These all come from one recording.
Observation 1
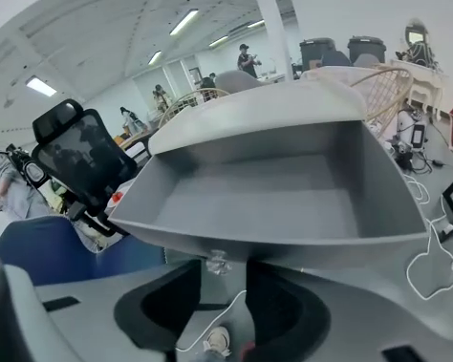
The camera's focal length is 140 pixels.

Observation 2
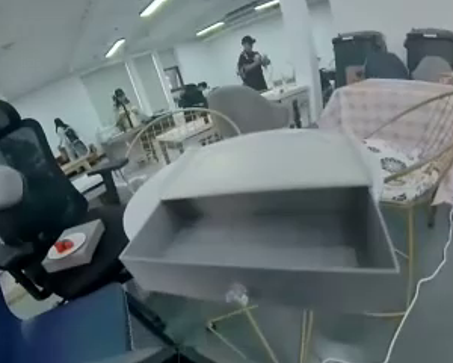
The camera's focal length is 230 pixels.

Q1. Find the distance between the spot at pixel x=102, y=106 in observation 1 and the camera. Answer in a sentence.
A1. The spot at pixel x=102, y=106 in observation 1 sits about 164.0 inches away.

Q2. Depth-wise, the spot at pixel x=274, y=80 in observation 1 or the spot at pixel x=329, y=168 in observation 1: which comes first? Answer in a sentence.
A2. Pretty sure it's the spot at pixel x=329, y=168 in observation 1.

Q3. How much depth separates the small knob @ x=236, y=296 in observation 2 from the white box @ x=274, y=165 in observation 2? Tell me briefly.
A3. 3.9 inches behind.

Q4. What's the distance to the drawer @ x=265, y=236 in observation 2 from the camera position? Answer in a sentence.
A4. It's 10.2 inches away.

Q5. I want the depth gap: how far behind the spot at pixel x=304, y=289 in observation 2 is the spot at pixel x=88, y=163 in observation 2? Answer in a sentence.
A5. The spot at pixel x=88, y=163 in observation 2 sits 196.7 inches further back.

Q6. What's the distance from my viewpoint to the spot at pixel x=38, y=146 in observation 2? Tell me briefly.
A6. Roughly 34.3 inches from the viewpoint.

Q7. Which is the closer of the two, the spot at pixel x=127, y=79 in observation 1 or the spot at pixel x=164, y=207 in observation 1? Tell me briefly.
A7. Closer: the spot at pixel x=164, y=207 in observation 1

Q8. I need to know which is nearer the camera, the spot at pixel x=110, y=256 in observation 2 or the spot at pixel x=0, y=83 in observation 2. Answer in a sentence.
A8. The spot at pixel x=110, y=256 in observation 2 sits closer.

